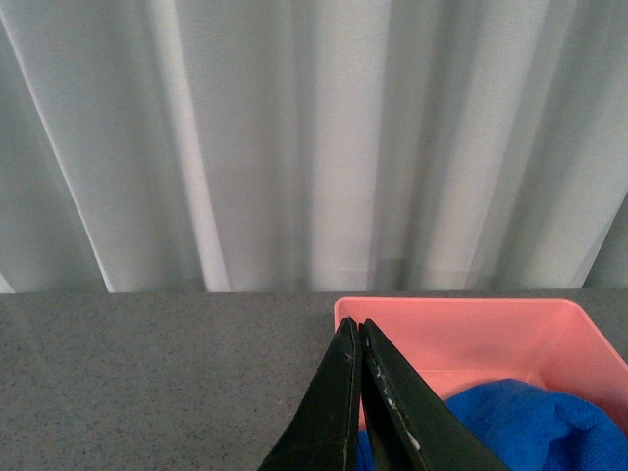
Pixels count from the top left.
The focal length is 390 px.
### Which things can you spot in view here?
A pinkish-red bin, something blue and crumpled like cloth, a dark gripper, a grey speckled surface and a pale backdrop with vertical folds.

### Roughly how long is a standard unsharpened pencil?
About 19 centimetres.

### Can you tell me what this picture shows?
A dark, pointed gripper reaches over a pinkish-red bin with bright blue cloth-like material inside, on a speckled grey surface in front of a pale curtain-like backdrop.

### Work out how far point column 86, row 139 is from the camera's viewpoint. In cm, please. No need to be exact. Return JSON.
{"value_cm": 43}

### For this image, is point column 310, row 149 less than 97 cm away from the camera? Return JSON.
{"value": true}

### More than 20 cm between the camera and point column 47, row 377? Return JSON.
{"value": true}

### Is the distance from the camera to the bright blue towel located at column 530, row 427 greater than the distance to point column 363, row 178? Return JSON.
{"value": false}

